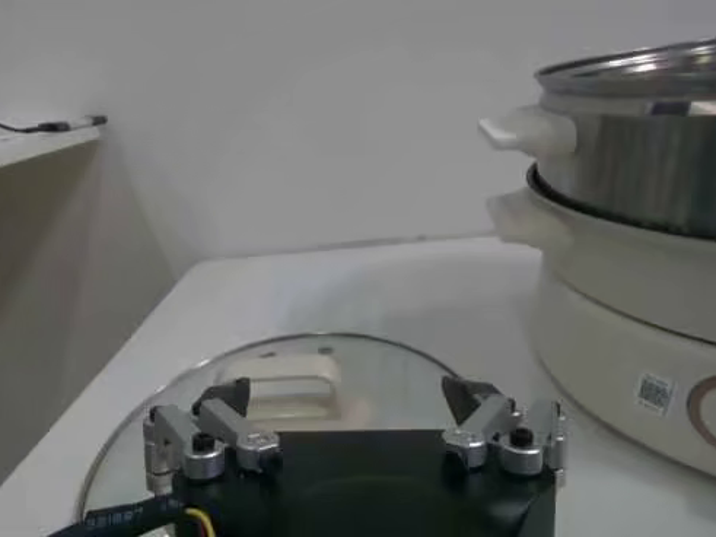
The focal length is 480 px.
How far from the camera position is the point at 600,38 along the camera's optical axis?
1.849ft

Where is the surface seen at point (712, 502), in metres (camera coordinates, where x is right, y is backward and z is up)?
(0.193, -0.274, -0.128)

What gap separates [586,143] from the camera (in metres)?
0.276

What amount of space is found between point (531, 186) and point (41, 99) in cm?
63.9

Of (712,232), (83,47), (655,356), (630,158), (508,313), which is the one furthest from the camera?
(83,47)

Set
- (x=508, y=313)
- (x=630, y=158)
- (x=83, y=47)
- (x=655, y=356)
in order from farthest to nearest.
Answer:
(x=83, y=47), (x=508, y=313), (x=655, y=356), (x=630, y=158)

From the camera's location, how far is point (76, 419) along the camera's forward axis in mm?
390

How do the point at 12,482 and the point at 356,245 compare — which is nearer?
the point at 12,482

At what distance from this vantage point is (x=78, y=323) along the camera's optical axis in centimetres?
75.2

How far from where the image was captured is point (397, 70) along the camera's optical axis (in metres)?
0.588

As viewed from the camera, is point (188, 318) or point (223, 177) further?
point (223, 177)

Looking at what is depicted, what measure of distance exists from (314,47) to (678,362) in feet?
1.641

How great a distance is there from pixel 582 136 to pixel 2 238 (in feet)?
2.601

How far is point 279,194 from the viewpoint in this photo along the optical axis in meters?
0.659

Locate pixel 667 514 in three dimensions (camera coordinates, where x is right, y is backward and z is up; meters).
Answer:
(0.168, -0.270, -0.134)

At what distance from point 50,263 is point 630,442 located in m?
0.773

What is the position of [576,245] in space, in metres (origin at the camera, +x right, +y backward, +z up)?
(0.133, -0.302, 0.014)

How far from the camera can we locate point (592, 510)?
27.6cm

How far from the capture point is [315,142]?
62.8 cm

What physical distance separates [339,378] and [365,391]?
0.077 meters

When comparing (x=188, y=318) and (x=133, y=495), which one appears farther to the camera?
(x=188, y=318)

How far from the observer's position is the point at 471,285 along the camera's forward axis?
53.8cm

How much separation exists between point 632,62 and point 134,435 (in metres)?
0.495
